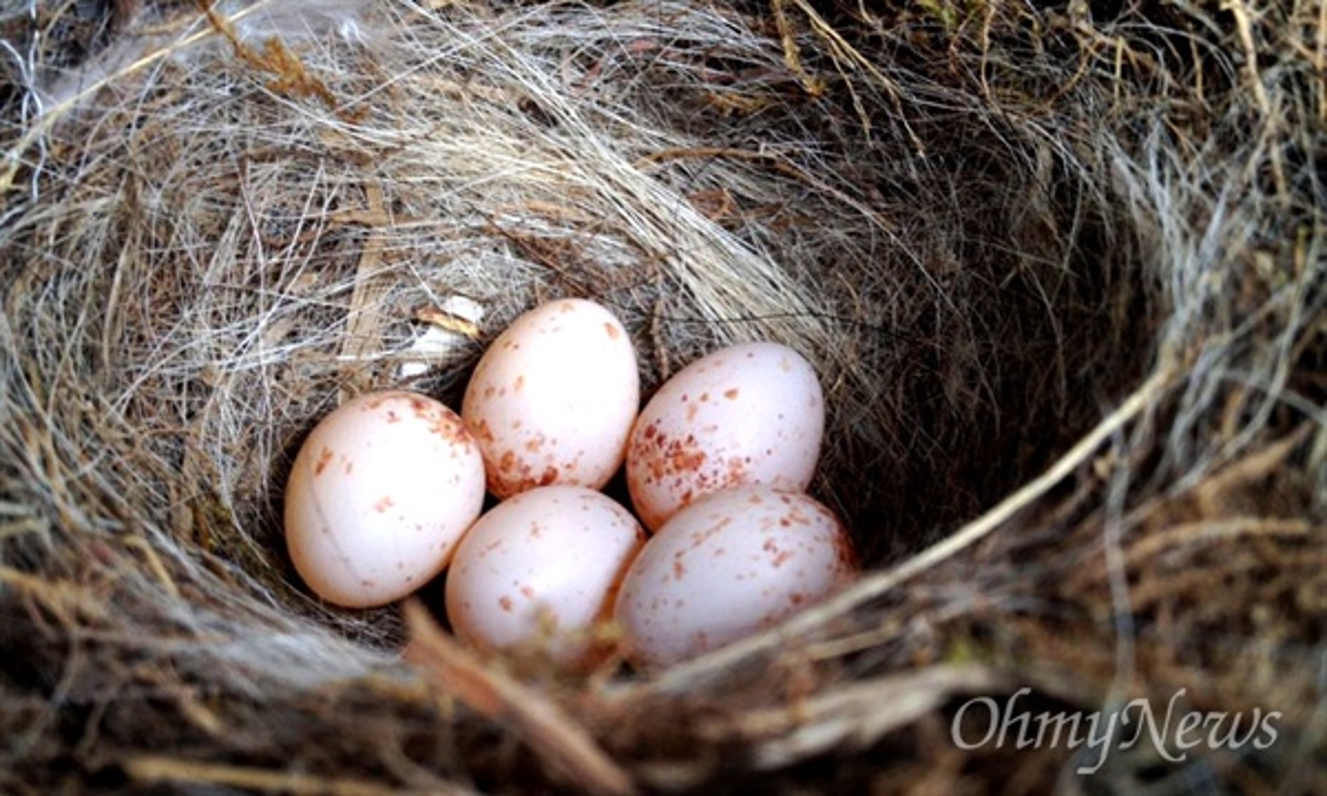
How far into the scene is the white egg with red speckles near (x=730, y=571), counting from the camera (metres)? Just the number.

0.128

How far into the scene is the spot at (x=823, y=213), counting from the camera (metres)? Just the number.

0.162

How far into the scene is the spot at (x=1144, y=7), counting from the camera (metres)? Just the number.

0.146

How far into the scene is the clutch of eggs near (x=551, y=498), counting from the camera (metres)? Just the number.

0.142

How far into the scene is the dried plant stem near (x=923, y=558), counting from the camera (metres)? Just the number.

0.114

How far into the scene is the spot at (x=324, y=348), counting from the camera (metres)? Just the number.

0.157

